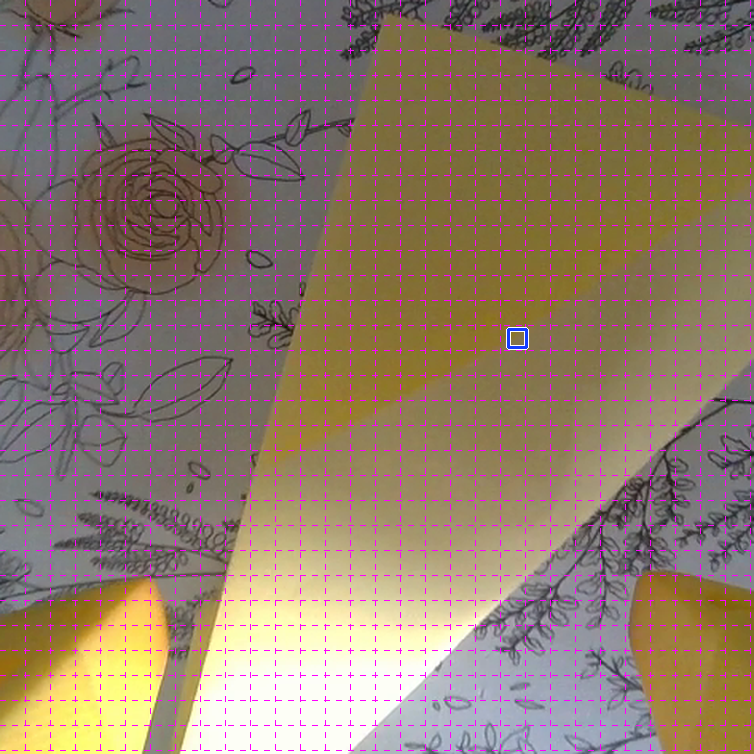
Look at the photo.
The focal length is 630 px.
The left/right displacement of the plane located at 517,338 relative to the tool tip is 2.0 cm to the right.
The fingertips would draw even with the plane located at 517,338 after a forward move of 2.8 cm.
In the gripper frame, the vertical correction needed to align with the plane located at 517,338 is 3.2 cm up.
